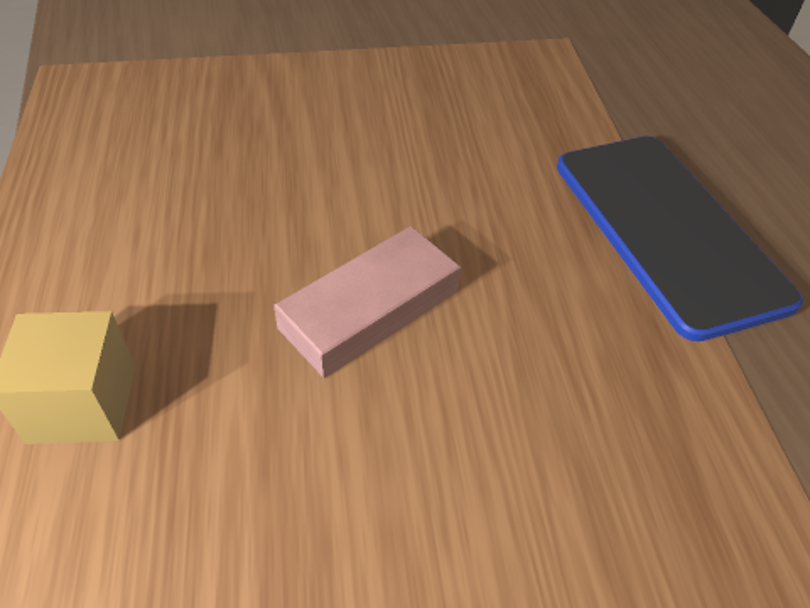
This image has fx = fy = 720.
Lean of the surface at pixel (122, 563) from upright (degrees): 90
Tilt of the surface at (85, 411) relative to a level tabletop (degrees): 90
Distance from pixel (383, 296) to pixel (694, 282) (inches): 6.1
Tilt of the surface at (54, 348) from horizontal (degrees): 0
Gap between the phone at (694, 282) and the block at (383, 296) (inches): 3.5
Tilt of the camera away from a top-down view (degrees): 40
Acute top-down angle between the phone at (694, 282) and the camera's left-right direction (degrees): 71
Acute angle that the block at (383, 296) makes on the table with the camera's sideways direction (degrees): 41
